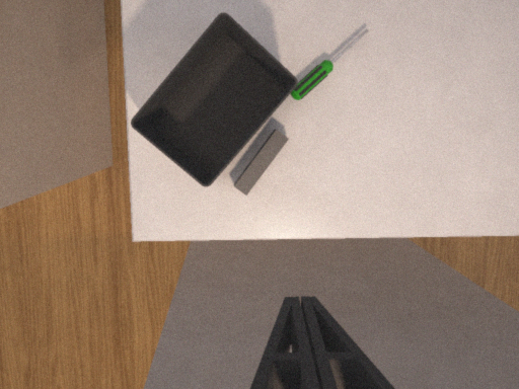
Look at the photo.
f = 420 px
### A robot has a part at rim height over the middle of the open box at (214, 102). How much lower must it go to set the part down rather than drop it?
7.2 centimetres

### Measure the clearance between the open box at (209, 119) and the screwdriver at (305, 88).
0.5 centimetres

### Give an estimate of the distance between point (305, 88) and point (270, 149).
6.5 centimetres

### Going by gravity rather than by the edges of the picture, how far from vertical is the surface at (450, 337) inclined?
0°

